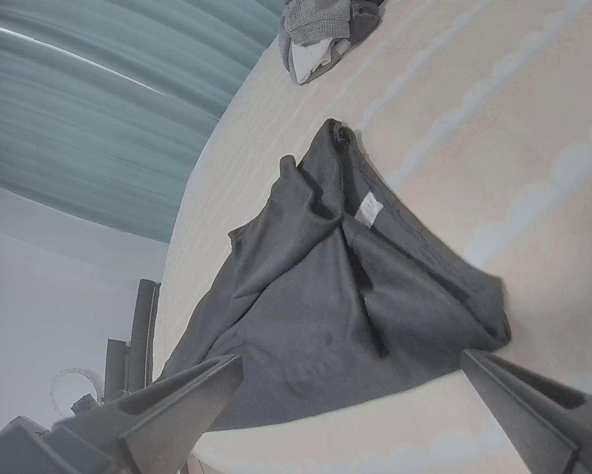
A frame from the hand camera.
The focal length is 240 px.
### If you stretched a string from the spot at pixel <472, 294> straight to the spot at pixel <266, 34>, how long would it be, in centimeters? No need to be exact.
166 centimeters

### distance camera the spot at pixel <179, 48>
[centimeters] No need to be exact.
118 centimeters

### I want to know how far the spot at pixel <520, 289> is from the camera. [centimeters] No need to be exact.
7 centimeters

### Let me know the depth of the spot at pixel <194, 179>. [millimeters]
1238 millimeters

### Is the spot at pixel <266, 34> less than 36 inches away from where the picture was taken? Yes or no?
no

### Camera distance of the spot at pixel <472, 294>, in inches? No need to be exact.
3 inches

